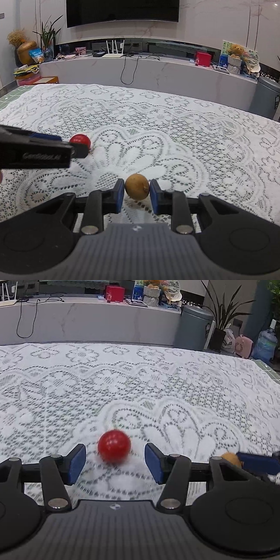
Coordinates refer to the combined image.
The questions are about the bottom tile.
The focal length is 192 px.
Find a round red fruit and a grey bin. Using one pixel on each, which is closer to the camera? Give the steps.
Round red fruit: at (114, 446), depth ≈ 16.8 cm
Grey bin: at (193, 327), depth ≈ 126.4 cm
Depths: 16.8 < 126.4
Closer: round red fruit
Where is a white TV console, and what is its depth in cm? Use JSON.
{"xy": [62, 320], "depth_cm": 127.2}
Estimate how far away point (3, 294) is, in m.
1.17
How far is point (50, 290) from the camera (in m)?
1.36
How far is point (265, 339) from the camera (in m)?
1.65
